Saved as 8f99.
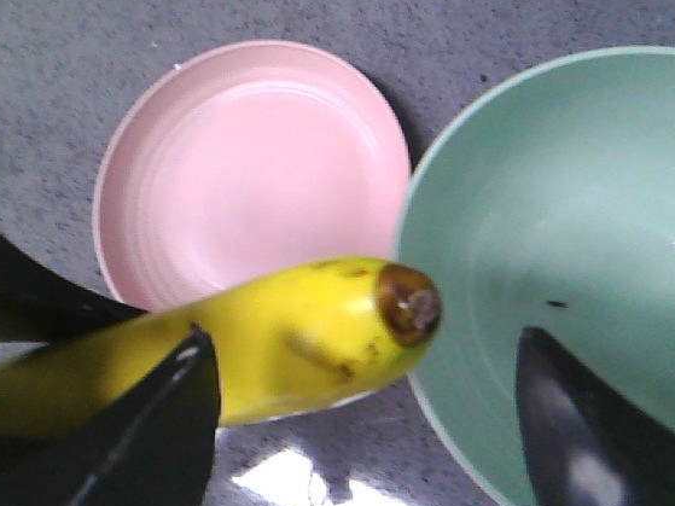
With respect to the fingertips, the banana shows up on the left side of the frame.
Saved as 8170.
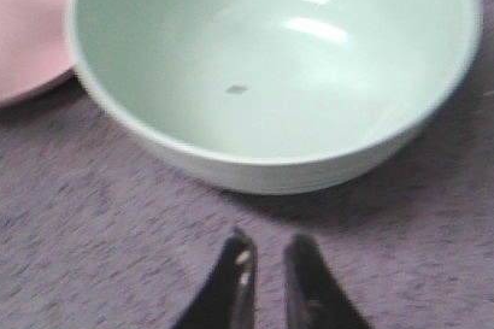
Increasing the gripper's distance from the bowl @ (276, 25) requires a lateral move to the left.
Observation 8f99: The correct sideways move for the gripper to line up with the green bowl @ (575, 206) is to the right.
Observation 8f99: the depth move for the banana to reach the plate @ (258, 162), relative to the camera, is farther
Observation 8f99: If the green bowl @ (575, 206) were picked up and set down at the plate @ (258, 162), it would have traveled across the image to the left.
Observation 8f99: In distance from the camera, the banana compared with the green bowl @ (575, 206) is closer.
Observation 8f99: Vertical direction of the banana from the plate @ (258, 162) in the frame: down
